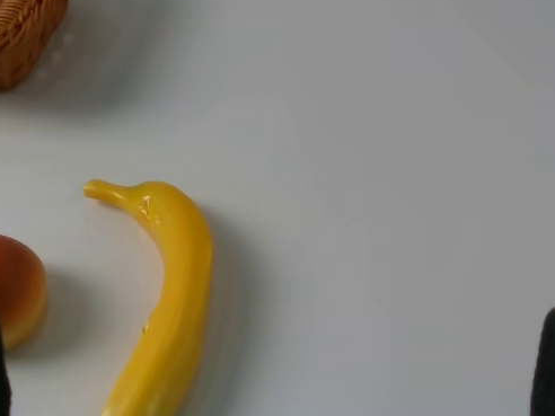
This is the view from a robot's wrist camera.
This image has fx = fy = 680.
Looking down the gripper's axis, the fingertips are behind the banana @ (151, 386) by 17 centimeters.
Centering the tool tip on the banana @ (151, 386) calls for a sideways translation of 5 centimeters left.
